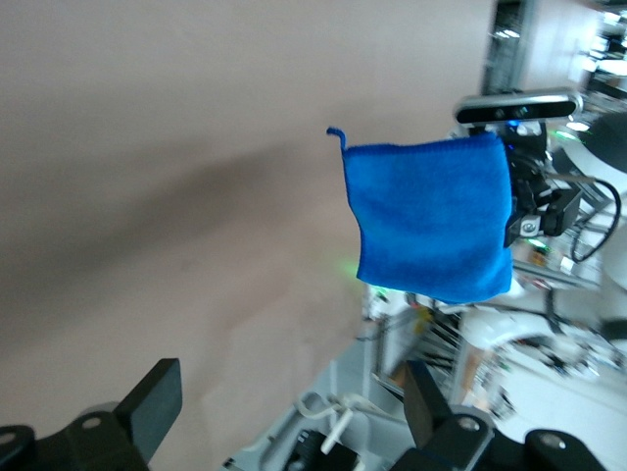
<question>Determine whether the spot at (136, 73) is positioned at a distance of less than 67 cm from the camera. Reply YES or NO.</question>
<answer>YES.</answer>
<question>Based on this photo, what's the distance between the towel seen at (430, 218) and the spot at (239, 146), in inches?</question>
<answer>Measured in 3D, the distance from the towel seen at (430, 218) to the spot at (239, 146) is 15.5 in.</answer>
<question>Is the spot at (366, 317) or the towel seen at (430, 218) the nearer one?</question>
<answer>From the camera's viewpoint, the closer of the spot at (366, 317) and the towel seen at (430, 218) is the towel seen at (430, 218).</answer>
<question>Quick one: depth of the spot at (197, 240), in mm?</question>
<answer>From where the picture was taken, the spot at (197, 240) is about 616 mm away.</answer>
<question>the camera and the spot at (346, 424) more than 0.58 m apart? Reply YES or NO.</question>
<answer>YES.</answer>
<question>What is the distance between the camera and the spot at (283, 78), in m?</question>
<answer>Along the camera's viewing axis, the spot at (283, 78) is 0.666 m out.</answer>
